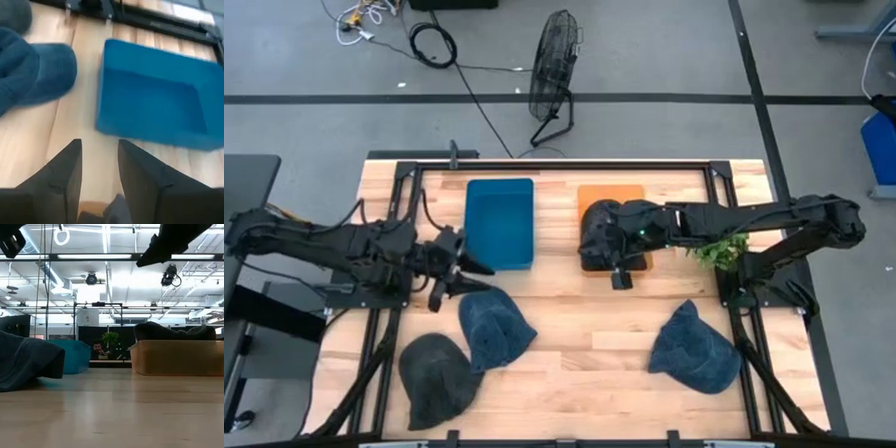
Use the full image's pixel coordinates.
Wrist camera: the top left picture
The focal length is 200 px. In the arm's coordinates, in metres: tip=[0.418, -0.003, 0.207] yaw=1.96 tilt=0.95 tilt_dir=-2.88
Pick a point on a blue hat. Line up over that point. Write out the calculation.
Blue hat: at (18, 68)
Where the gripper would land: (62, 208)
Offset right in the image ≈ -0.093 m
Offset up in the image ≈ 0.207 m
Image right, in the arm's axes = (cos(yaw), sin(yaw)) = (cos(1.96), sin(1.96)) = (-0.379, 0.925)
Image up, in the arm's axes = (-sin(yaw), cos(yaw)) = (-0.925, -0.379)
Move = offset right × image right + offset up × image up = -0.093 × (-0.379, 0.925) + 0.207 × (-0.925, -0.379) = (-0.156, -0.164) m
Target = tip + move = (0.418, -0.003) + (-0.156, -0.164) = (0.262, -0.167) m
Length of the move = √((-0.156)² + (-0.164)²) = 0.226 m
Lined up before the move (within 0.02 m)? 0.226 ≥ 0.02, so no
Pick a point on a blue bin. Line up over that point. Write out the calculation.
Blue bin: at (164, 99)
Where the gripper would land: (62, 208)
Offset right in the image ≈ 0.205 m
Offset up in the image ≈ 0.221 m
Image right, in the arm's axes = (cos(yaw), sin(yaw)) = (cos(1.96), sin(1.96)) = (-0.379, 0.925)
Image up, in the arm's axes = (-sin(yaw), cos(yaw)) = (-0.925, -0.379)
Move = offset right × image right + offset up × image up = 0.205 × (-0.379, 0.925) + 0.221 × (-0.925, -0.379) = (-0.282, 0.106) m
Target = tip + move = (0.418, -0.003) + (-0.282, 0.106) = (0.136, 0.103) m
Length of the move = √((-0.282)² + 0.106²) = 0.301 m
Lined up before the move (within 0.02 m)? 0.301 ≥ 0.02, so no
